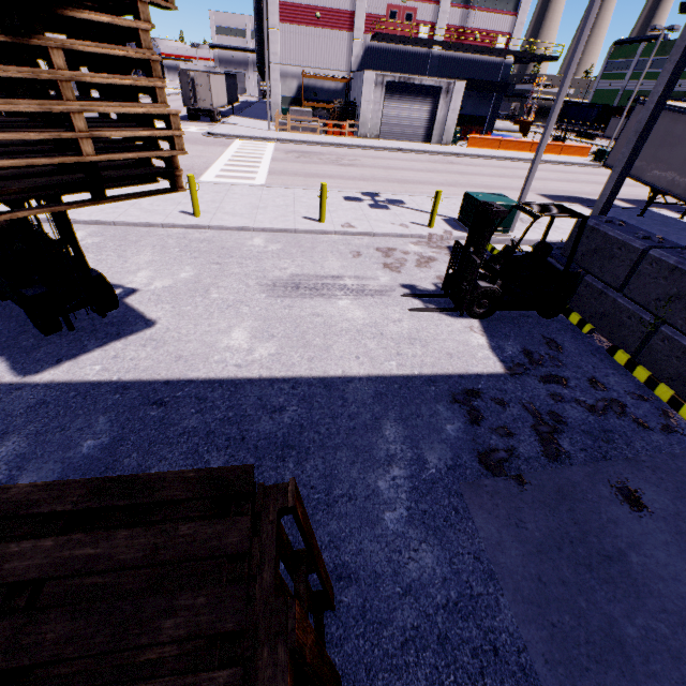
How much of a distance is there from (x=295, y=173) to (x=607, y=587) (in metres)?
19.5

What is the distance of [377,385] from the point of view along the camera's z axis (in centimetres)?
547

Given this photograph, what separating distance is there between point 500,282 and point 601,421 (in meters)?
3.17

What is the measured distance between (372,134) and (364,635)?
1408 inches

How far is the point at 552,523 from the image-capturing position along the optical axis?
376cm

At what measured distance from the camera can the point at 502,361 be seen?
6.25m

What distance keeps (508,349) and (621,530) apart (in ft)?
11.3

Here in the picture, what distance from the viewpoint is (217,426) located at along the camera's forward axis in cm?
457

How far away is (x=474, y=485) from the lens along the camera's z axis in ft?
13.7

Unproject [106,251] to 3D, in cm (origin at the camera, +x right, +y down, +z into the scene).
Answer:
(-587, -228, 852)

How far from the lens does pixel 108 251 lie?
8.53m

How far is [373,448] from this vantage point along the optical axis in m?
4.50

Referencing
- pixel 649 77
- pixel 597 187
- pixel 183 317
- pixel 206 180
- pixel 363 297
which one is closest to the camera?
pixel 183 317

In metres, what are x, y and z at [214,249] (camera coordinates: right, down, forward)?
(-3.43, -2.51, 9.18)

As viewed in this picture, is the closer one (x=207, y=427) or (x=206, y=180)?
(x=207, y=427)

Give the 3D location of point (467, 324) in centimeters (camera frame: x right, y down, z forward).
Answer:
(262, -39, 720)

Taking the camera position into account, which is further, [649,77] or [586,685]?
[649,77]

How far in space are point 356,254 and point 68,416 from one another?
7421 millimetres

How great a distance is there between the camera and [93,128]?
3506mm

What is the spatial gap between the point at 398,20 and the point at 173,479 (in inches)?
1760

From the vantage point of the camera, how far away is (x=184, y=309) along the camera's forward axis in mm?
6750

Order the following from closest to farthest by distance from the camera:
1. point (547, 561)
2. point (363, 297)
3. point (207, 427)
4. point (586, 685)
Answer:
point (586, 685)
point (547, 561)
point (207, 427)
point (363, 297)
